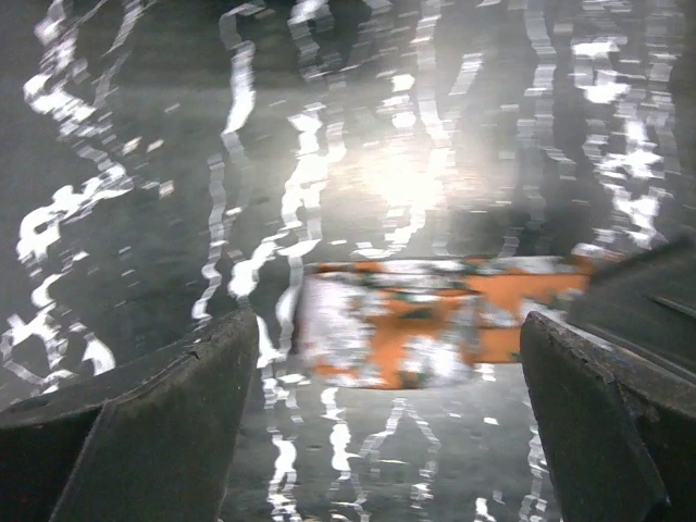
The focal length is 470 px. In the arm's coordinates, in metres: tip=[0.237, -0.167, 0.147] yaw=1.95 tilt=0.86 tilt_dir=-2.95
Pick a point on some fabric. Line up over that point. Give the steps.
Fabric: at (405, 320)
Where the gripper would land: (351, 294)
Gap right in the picture: about 0.025 m
Gap up in the picture: about -0.012 m
Picture right, in the arm's axes = (cos(yaw), sin(yaw)) = (cos(1.95), sin(1.95)) = (-0.370, 0.929)
Picture up, in the arm's axes = (-sin(yaw), cos(yaw)) = (-0.929, -0.370)
Move = gap right * picture right + gap up * picture up = 0.025 * (-0.370, 0.929) + (-0.012) * (-0.929, -0.370) = (0.002, 0.028) m
Target = tip + move = (0.237, -0.167) + (0.002, 0.028) = (0.239, -0.139) m
Distance to move = sqrt(0.002^2 + 0.028^2) = 0.028 m
Lined up to begin with (within 0.02 m)? 0.028 >= 0.02, so no
